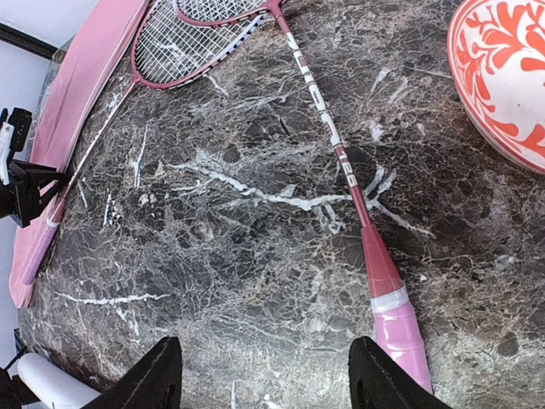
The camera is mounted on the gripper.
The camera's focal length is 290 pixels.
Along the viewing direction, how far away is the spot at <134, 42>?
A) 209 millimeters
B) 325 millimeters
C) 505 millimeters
B
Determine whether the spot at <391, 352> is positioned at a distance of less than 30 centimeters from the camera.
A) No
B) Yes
B
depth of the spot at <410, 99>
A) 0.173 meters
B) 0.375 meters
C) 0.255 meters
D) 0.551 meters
A
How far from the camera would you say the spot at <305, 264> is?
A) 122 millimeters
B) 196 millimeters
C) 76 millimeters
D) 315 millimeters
B
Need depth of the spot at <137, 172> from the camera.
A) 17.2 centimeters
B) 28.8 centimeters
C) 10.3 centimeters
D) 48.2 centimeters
B
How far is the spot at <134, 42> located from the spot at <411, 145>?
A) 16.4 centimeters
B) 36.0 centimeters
B
